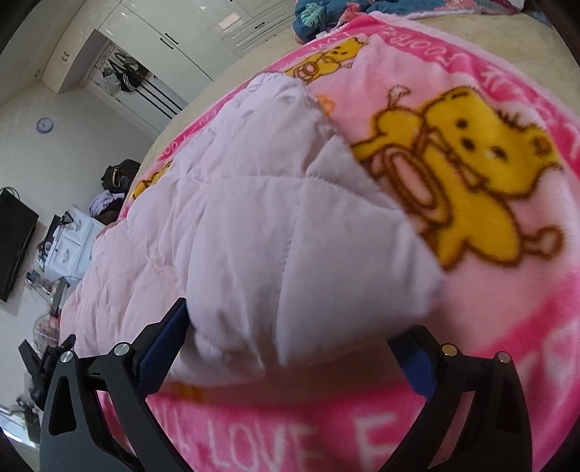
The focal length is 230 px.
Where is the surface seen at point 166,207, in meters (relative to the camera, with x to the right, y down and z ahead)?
(-0.103, -0.024, 0.170)

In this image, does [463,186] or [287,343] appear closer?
[287,343]

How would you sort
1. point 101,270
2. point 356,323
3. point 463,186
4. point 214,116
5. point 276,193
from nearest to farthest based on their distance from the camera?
point 356,323 → point 276,193 → point 463,186 → point 101,270 → point 214,116

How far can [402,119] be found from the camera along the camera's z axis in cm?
18.3

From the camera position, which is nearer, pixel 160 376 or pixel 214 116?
pixel 160 376

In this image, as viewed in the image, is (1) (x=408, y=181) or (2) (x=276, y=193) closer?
(2) (x=276, y=193)

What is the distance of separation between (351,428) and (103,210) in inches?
80.47

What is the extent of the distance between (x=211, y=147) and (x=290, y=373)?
0.188 m

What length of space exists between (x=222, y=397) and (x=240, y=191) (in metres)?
0.177

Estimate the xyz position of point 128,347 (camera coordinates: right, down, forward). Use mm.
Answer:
(-61, 42, 62)

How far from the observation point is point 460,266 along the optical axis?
0.111 m

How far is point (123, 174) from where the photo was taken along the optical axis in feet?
5.903

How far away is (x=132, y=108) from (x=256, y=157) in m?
3.690

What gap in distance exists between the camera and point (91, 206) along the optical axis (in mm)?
1381

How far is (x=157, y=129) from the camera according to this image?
2777 millimetres

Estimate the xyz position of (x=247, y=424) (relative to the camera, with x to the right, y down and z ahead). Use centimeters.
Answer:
(-3.3, 15.0, 13.3)

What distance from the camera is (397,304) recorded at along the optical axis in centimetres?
6.1

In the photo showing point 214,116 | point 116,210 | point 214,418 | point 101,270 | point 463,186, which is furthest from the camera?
point 116,210

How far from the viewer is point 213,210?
0.105 m

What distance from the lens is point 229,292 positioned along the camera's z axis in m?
0.083

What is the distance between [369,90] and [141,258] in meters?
0.310

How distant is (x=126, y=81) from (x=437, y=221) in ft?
11.765

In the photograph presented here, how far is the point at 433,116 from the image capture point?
0.527ft
